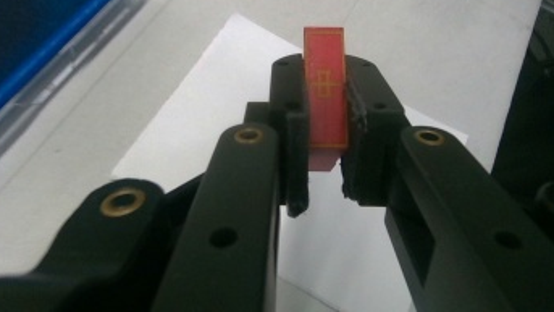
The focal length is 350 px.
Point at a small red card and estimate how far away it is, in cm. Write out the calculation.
Location: (325, 96)
Edge pixels: (323, 27), (328, 170)
Apparent size = √((328 - 323)² + (170 - 27)²) = 143 px
True size ≈ 4.4 cm
Depth = focal length × true size / apparent size = 350 × 4.4 / 143 = 10.8 cm
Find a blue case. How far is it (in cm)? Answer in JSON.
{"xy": [25, 21], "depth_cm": 16.6}
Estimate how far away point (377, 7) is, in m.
0.216
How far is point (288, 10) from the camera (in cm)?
20.6
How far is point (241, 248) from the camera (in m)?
0.052
